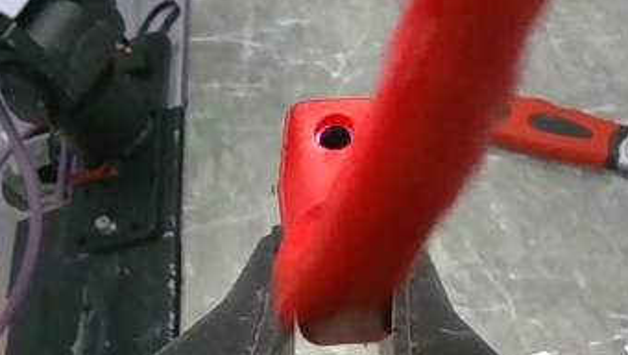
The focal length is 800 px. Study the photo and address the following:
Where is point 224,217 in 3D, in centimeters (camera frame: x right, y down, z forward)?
(-5.9, 2.6, 54.9)

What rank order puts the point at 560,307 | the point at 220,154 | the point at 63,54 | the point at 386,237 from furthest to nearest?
the point at 220,154
the point at 63,54
the point at 560,307
the point at 386,237

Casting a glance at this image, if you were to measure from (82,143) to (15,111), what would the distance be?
0.051 metres

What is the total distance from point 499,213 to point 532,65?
0.383ft

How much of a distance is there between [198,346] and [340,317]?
2.8 cm

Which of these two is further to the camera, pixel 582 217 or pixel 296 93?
pixel 296 93

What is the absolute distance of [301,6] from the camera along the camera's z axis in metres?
0.641

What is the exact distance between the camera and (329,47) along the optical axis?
0.605 metres

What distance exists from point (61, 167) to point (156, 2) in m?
0.181

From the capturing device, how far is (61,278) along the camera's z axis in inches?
22.16

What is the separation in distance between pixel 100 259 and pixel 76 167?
8.5 cm

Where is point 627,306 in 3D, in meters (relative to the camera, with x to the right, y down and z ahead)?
(0.168, 0.069, 0.418)

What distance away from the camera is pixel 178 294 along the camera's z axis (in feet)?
1.731

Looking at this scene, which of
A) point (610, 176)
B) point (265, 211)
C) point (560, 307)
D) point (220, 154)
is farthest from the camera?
point (220, 154)

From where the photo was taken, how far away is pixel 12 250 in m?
0.596

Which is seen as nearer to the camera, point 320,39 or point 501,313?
point 501,313

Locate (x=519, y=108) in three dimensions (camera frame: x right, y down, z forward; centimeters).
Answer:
(13.0, -4.4, 49.5)

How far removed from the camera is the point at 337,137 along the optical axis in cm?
13.1

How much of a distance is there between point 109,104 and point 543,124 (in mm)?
293

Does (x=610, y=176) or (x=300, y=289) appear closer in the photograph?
(x=300, y=289)

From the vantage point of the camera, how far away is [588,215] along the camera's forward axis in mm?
455

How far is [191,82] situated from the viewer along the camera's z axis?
63.6 cm

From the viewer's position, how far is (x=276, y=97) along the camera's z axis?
0.596m
